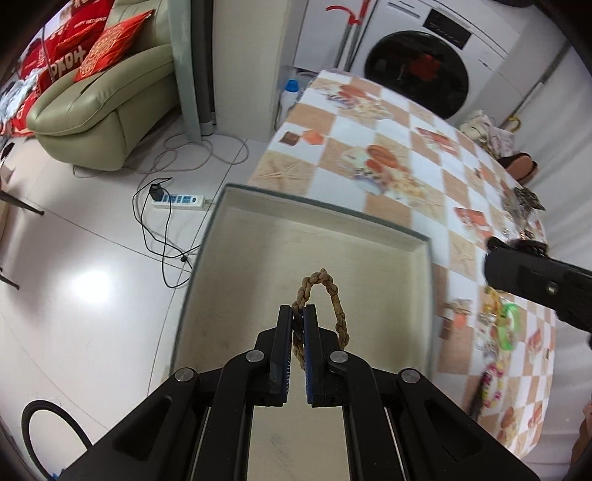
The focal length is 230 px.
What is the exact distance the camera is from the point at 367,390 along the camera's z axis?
0.06 meters

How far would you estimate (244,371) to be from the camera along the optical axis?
70 millimetres

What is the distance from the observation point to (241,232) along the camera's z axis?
8.12 inches

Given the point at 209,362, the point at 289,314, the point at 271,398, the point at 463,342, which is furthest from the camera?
the point at 463,342

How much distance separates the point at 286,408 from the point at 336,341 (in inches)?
4.47

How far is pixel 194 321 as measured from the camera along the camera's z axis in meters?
0.17

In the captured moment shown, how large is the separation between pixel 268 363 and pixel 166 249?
80.4 cm

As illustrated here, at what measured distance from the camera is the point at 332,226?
0.22 meters

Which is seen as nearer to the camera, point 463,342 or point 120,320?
point 463,342

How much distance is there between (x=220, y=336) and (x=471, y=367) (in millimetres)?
300

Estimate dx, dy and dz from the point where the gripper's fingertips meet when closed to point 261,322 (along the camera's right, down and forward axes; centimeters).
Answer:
(-3.1, 2.2, 5.0)

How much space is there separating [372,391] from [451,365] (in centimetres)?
22.8

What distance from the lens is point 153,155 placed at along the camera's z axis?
85.4 cm

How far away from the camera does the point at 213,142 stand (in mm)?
934

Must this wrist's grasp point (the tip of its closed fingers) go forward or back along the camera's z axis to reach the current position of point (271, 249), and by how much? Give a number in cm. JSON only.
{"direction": "forward", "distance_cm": 7.5}

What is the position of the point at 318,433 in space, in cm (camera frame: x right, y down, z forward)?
(1.7, 15.6, 15.2)

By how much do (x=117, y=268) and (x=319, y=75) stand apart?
89.0cm

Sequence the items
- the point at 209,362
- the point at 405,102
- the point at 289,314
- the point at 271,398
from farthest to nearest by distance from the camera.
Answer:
the point at 405,102 → the point at 209,362 → the point at 289,314 → the point at 271,398

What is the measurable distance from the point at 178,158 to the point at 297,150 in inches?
34.37

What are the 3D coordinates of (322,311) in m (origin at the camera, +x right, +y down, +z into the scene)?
(0.020, 0.051, 0.195)

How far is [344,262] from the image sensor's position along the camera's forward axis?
0.709ft

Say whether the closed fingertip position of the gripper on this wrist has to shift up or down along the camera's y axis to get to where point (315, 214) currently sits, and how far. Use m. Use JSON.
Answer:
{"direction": "up", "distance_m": 0.071}

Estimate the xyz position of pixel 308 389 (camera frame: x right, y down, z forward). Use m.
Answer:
(0.003, 0.047, 0.069)

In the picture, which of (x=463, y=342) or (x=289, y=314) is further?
(x=463, y=342)

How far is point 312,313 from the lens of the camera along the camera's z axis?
0.11 m

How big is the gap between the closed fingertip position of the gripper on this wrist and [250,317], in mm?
66

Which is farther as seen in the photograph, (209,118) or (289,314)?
(209,118)
